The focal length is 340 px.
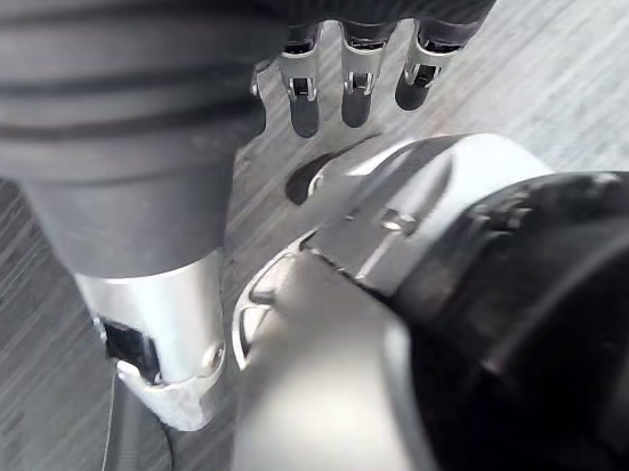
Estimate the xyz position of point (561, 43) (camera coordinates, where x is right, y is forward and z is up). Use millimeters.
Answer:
(390, 546, 303)

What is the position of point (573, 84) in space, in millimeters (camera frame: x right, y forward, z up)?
(416, 554, 242)

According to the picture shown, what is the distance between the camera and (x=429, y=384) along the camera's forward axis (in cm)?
8.1

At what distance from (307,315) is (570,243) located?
0.248 feet

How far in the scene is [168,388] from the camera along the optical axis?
0.261 feet

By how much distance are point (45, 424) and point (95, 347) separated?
23.4 centimetres

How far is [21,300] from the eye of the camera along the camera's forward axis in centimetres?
66.7

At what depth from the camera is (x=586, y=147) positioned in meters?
0.573

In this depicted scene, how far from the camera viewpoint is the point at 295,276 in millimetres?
131

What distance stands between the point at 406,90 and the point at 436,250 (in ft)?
0.342

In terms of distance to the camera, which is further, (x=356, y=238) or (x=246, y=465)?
(x=356, y=238)

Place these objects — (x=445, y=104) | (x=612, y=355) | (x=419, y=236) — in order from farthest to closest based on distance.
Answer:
1. (x=445, y=104)
2. (x=419, y=236)
3. (x=612, y=355)

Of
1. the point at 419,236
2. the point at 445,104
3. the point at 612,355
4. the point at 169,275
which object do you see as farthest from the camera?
the point at 445,104

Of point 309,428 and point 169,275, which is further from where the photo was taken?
point 309,428

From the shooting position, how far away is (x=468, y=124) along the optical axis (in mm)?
573

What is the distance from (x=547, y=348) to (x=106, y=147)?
90 mm

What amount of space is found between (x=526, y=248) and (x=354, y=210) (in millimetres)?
64

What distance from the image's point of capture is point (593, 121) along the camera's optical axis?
0.564 metres

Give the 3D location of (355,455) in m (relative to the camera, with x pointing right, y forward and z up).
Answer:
(0.009, 0.070, -0.046)

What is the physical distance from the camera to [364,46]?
148 millimetres

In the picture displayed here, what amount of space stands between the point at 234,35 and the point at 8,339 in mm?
917

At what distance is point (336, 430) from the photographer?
76 millimetres

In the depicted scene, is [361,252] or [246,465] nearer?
[246,465]
